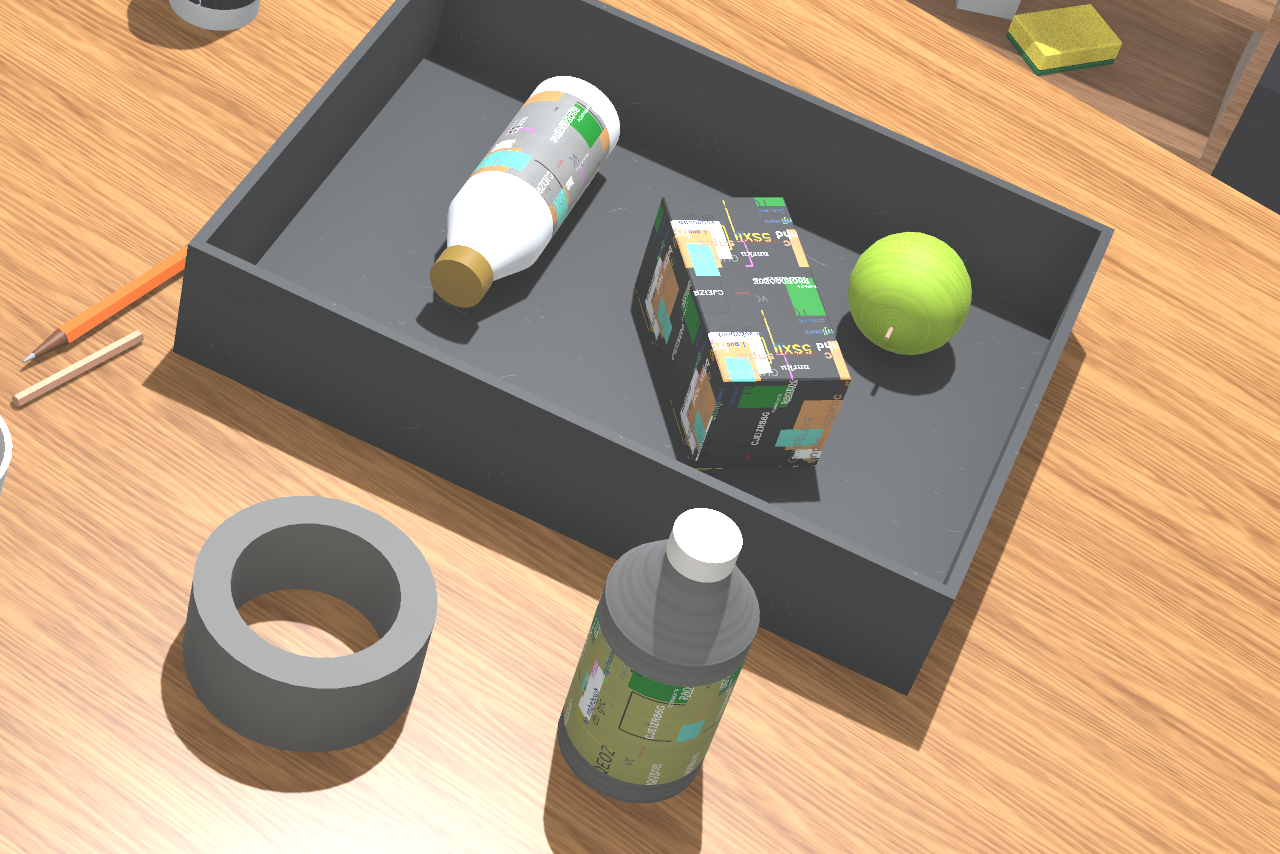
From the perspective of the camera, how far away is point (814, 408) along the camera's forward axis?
1.33 metres

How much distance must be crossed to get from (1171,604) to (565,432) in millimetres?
337

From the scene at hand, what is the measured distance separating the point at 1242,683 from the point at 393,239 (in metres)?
0.49

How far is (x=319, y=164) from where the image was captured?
4.604ft

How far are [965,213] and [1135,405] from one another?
0.460ft

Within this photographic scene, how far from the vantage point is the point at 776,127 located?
1.47 meters

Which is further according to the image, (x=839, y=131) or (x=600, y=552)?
(x=839, y=131)

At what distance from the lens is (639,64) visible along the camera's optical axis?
4.844 ft

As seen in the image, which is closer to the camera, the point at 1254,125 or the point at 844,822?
the point at 844,822

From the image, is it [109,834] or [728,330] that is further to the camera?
[728,330]

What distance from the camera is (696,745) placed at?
1.18 m

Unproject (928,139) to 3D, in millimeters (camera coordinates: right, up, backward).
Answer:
(170, 170, -1571)

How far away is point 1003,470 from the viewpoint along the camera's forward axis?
1.29 metres

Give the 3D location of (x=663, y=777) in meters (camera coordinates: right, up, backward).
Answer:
(0.011, -0.157, -1.189)

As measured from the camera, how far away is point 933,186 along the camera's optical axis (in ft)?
4.77

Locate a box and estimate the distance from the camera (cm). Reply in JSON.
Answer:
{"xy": [740, 333], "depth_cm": 132.0}

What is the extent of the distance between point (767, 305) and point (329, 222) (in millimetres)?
243

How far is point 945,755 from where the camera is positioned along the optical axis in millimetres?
1260
